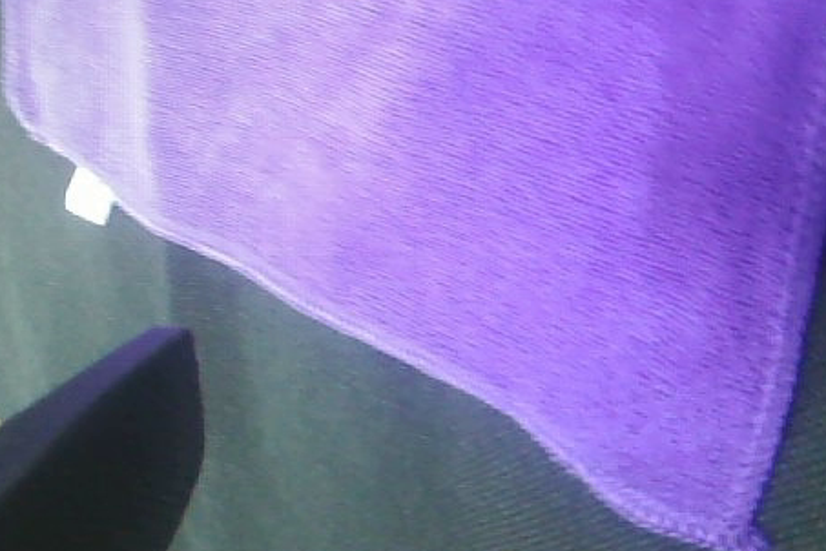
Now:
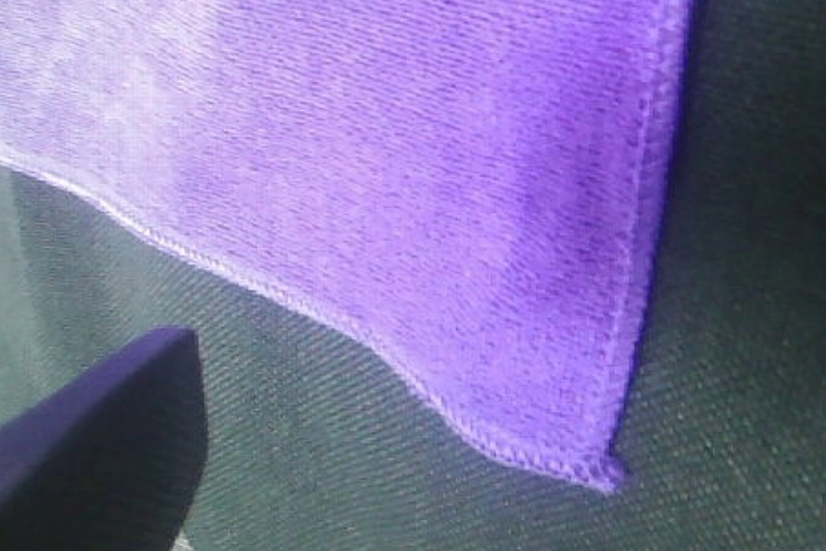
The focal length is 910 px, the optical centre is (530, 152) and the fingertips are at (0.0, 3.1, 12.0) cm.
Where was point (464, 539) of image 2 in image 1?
out of view
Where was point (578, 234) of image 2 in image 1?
[730, 312]
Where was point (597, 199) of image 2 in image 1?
[750, 280]
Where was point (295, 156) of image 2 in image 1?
[449, 234]
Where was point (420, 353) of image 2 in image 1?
[565, 421]
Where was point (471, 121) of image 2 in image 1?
[627, 205]
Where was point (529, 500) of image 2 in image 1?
out of view
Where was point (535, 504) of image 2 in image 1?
out of view
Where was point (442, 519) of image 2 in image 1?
out of view
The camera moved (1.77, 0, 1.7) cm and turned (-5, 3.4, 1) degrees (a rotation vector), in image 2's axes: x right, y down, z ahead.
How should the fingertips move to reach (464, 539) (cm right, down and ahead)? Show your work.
Same point in image 1: out of view, so can't triangulate
Depth ≈ 18.9 cm
Right of the camera = (x - centre x) × depth / focal length = (464 - 530) × 18.9 / 910 = -1.4 cm
Down from the camera = (y - centre y) × depth / focal length = (539 - 152) × 18.9 / 910 = 8.0 cm
Offset = (right, down, depth) - fingertips = (-1.4, 8.0, 18.9) - (0.0, 3.1, 12.0) = (-1.4, 4.9, 6.9) cm
Between the fingers? no
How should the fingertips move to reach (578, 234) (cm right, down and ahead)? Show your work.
Same point in image 1: (730, 312)
Lens distortion: small
Corrected for the turn = (730, 312) rotated by (5, -3.4, -1) degrees = (674, 227)
Shift in x = 674 - 578 = 96 px
Pixels from centre = 674 - 530 = 144 px
Depth = (focal length × move right - pixels from centre × move ahead) / shift = (910 × 1.77 - 144 × 1.7) / 96 = (1610.7 - 244.8) / 96 = 1365.9 / 96 = 14.2 cm
Right of the camera = (x - centre x) × depth / focal length = (578 - 530) × 14.2 / 910 = 0.7 cm
Down from the camera = (y - centre y) × depth / focal length = (234 - 152) × 14.2 / 910 = 1.3 cm
Offset = (right, down, depth) - fingertips = (0.7, 1.3, 14.2) - (0.0, 3.1, 12.0) = (0.7, -1.8, 2.2) cm
Between the fingers? no
